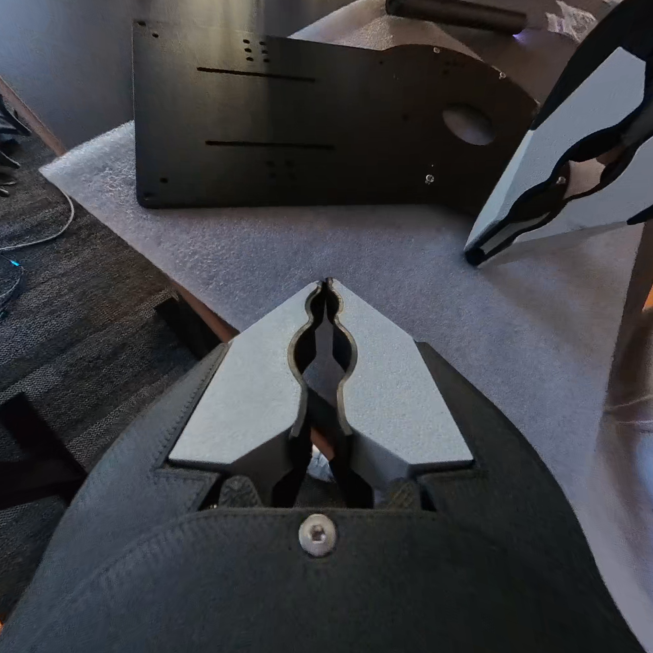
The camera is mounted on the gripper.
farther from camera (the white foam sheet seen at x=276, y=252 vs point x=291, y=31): Point x=291, y=31
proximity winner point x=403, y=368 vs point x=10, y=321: Point x=403, y=368
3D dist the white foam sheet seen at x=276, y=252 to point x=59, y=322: 124.5 centimeters
